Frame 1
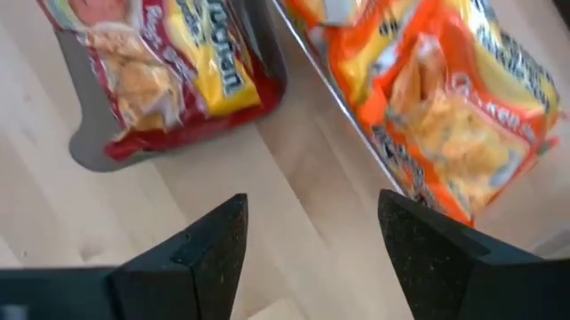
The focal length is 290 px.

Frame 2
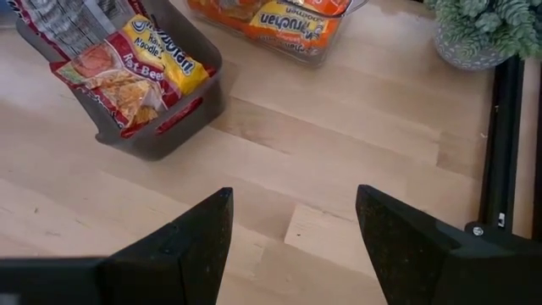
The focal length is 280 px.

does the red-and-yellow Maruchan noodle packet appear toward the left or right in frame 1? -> right
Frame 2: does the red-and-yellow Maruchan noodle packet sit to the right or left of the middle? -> left
